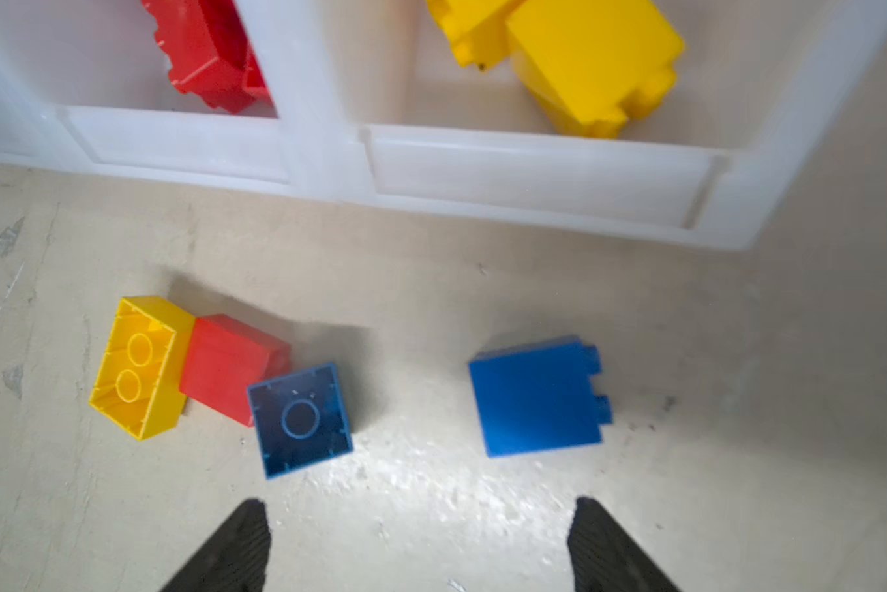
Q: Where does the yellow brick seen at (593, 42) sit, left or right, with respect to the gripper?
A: right
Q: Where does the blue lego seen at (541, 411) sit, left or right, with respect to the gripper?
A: right
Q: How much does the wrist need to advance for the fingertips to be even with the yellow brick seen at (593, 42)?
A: roughly 7.5 cm
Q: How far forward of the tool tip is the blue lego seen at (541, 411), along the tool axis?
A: roughly 5.1 cm
